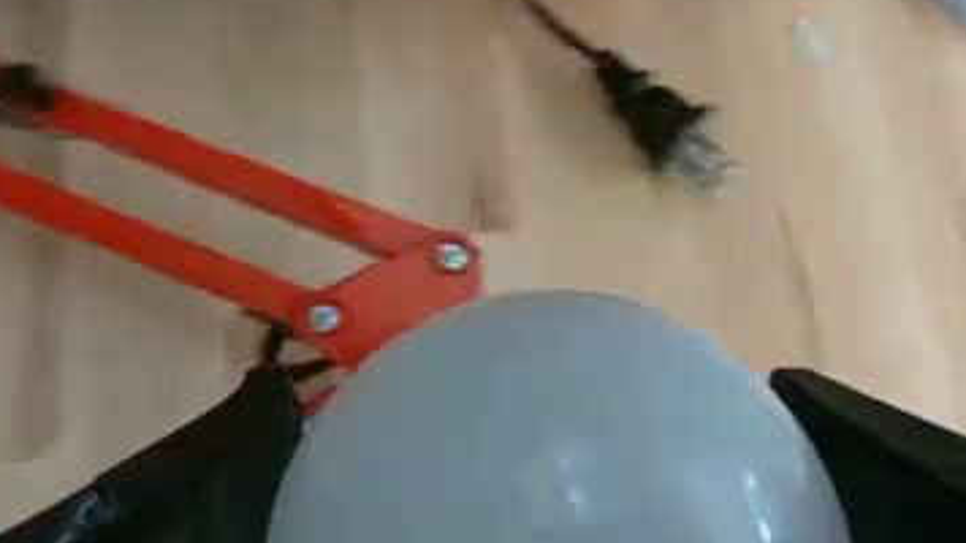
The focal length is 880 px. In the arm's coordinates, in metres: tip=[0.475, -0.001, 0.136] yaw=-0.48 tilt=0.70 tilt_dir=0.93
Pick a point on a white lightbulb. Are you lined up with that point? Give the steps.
White lightbulb: at (552, 538)
Where the gripper would land if lowered straight down: (544, 407)
Offset right in the picture ≈ -0.006 m
Offset up in the picture ≈ -0.017 m
Picture right, in the arm's axes = (cos(yaw), sin(yaw)) = (cos(-0.48), sin(-0.48)) = (0.887, -0.462)
Picture up, in the arm's axes = (-sin(yaw), cos(yaw)) = (0.462, 0.887)
Move = offset right * picture right + offset up * picture up = -0.006 * (0.887, -0.462) + (-0.017) * (0.462, 0.887) = (-0.013, -0.012) m
Target = tip + move = (0.475, -0.001) + (-0.013, -0.012) = (0.462, -0.013) m
Distance to move = sqrt((-0.013)^2 + (-0.012)^2) = 0.018 m
Lined up (within 0.02 m)? 0.018 < 0.02, so yes
